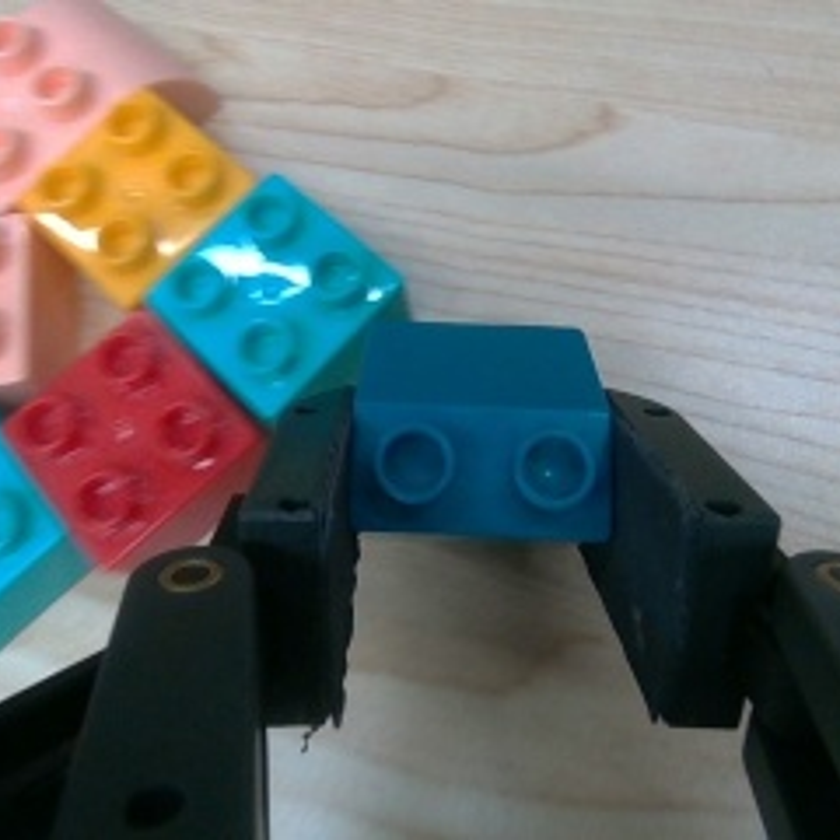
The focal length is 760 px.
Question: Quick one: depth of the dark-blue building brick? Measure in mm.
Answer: 92 mm

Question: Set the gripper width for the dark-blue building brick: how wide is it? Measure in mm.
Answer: 30 mm

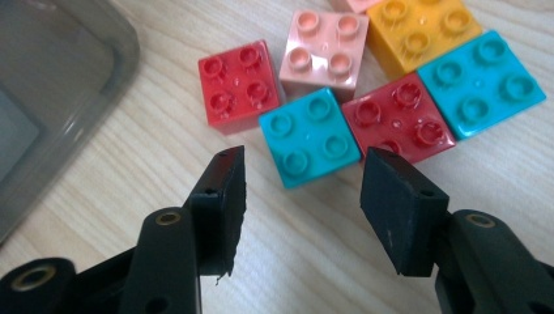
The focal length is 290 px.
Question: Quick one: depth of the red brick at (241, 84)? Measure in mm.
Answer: 120 mm

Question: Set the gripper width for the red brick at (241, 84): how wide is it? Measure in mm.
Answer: 31 mm

